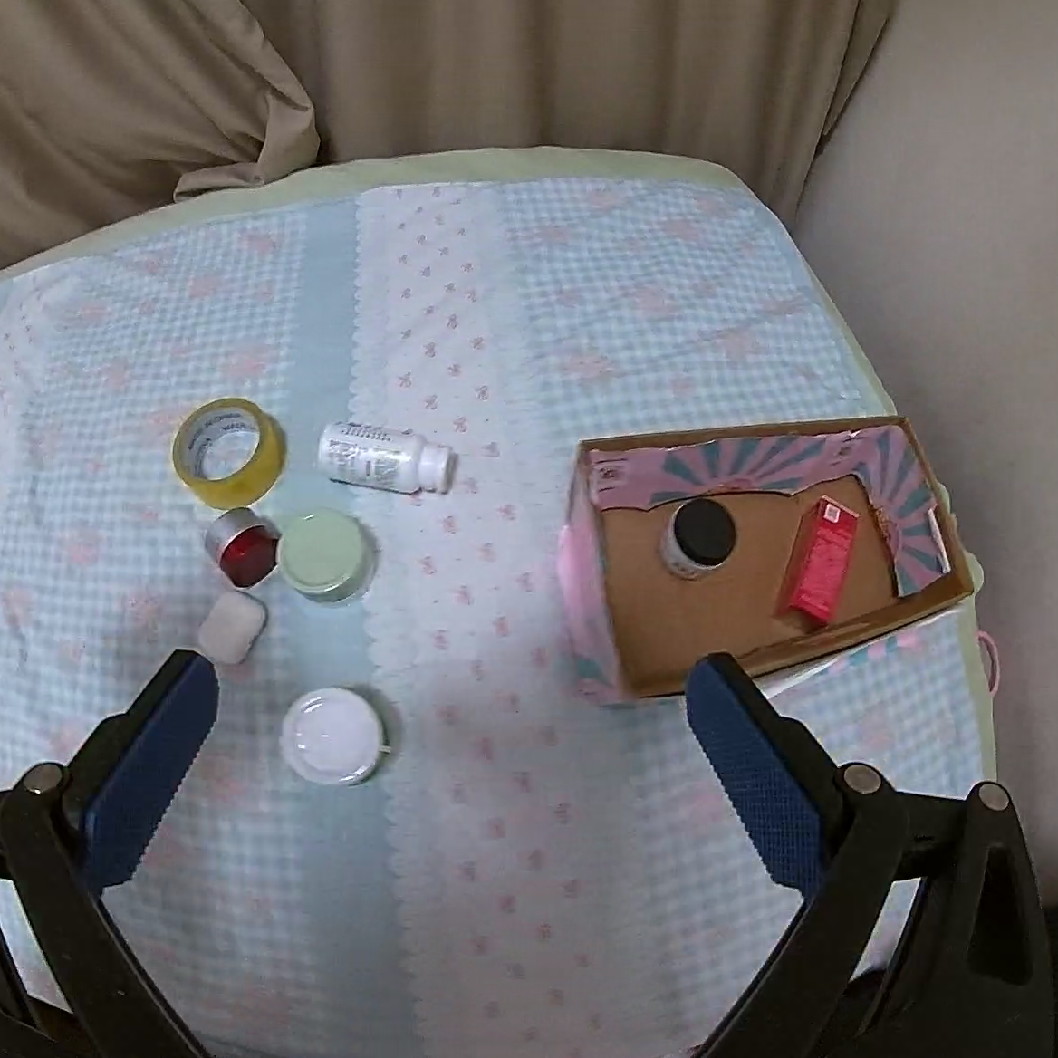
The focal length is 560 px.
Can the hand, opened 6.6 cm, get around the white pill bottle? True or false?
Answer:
True
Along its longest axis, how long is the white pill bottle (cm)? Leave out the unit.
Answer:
11.0
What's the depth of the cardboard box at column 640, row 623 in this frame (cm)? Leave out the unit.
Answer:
40.0
